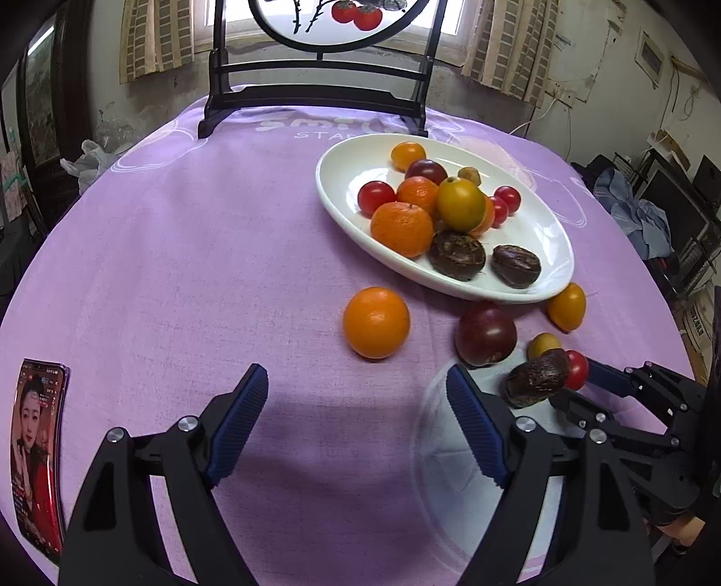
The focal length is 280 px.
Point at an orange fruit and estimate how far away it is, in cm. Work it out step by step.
Position in the image: (376, 322)
Endpoints: (376, 286), (376, 359)
Size in pixels = 359 − 286 = 73 px
True size ≈ 3.9 cm
Distance from the camera = focal length × true size / size in pixels = 280 × 3.9 / 73 = 15.0 cm
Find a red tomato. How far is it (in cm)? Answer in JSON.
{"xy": [577, 370], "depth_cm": 14.2}
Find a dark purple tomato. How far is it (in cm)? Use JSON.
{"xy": [485, 332], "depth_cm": 14.3}
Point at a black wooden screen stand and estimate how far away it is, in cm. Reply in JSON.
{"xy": [316, 95], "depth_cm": 36.4}
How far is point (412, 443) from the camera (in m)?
0.130
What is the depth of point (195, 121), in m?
0.348
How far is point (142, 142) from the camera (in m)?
0.287
